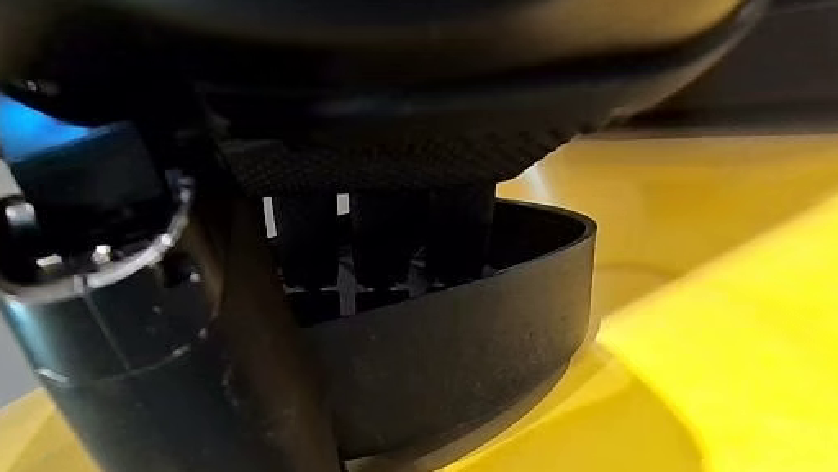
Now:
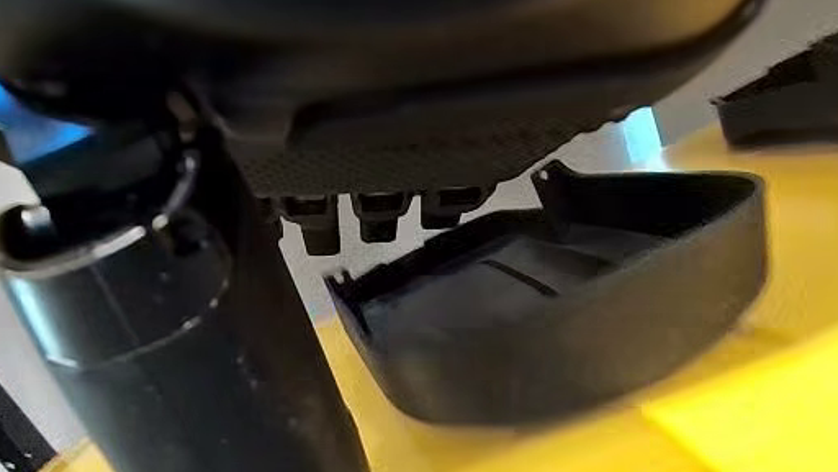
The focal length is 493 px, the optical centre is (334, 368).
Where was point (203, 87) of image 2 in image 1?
on the gripper
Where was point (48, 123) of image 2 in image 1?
on the gripper
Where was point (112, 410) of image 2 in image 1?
on the gripper
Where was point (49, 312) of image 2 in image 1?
on the gripper
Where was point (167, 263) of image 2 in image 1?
on the gripper
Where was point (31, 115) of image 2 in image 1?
on the gripper
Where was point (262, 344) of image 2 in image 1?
on the gripper
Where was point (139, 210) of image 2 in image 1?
on the gripper
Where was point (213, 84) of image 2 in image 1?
on the gripper
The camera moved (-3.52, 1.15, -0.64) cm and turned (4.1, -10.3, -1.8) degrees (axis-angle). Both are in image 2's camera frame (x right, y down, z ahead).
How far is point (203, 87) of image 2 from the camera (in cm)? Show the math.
In image 1: it moves with the camera, so can't triangulate
Depth by eye ≈ 5.0 cm
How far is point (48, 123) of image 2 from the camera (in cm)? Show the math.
In image 1: it moves with the camera, so can't triangulate
Depth by eye ≈ 5.2 cm
